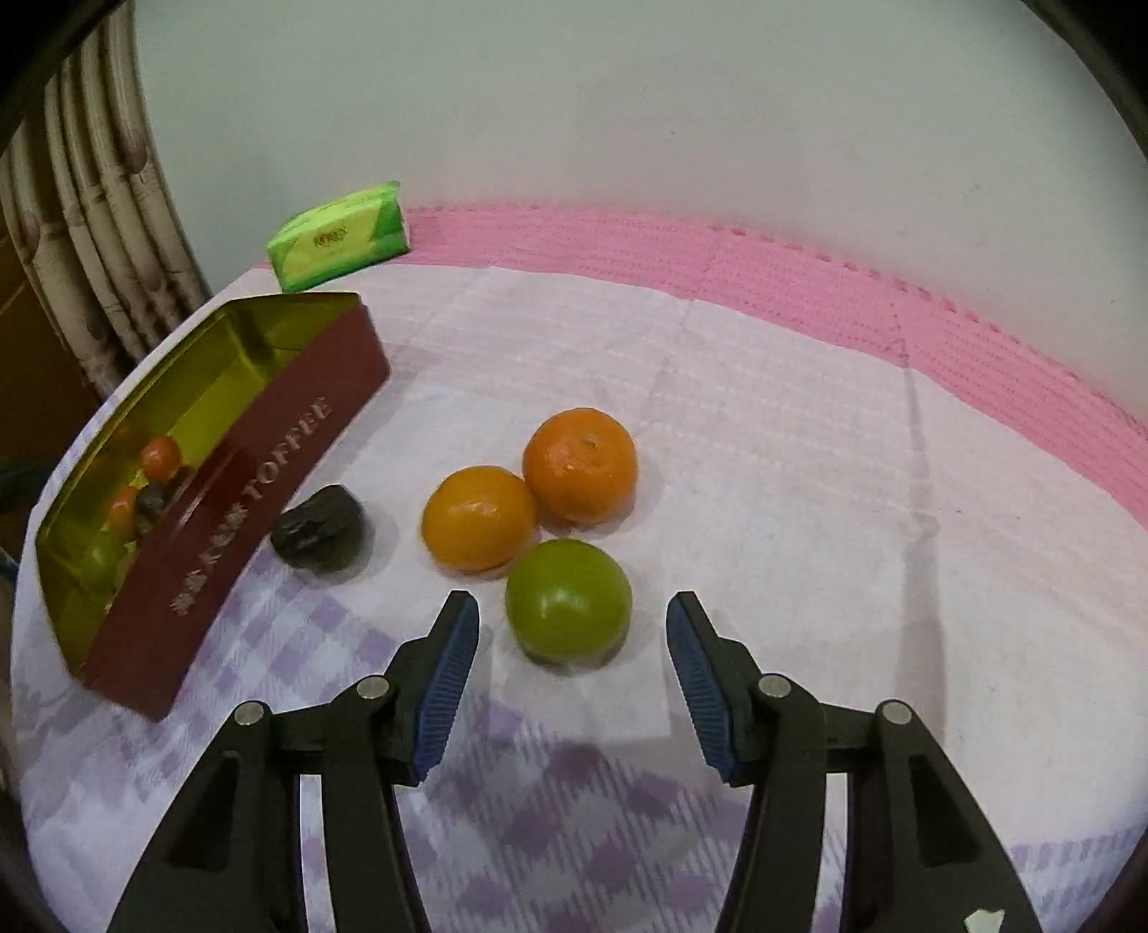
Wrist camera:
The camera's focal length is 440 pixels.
1. Which way should the dark fruit near (319, 527) be pushed to move it toward the nearest side edge of the photo, left or right?
A. right B. left
B. left
2. If I tell someone standing where the camera is to look left of the dark fruit near (319, 527) to find the green fruit near (567, 601), is that correct advice?
A. no B. yes
A. no
